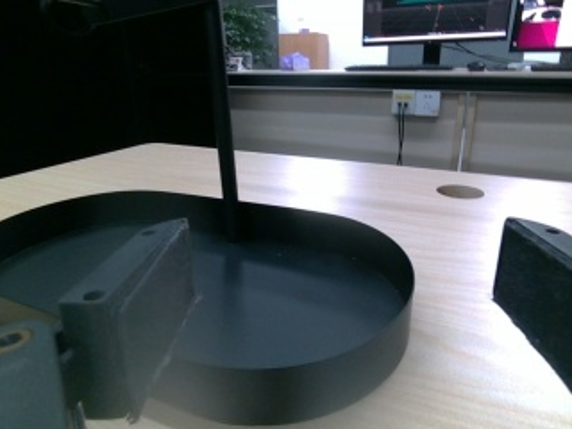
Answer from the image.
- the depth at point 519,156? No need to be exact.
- Approximately 1.2m.
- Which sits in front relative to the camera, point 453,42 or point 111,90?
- Point 111,90.
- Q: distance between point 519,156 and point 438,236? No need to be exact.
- Approximately 1.1m.
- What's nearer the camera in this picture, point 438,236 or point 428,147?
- Point 438,236.
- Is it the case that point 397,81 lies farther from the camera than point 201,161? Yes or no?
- Yes.
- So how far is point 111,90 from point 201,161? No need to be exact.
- Approximately 0.8m.
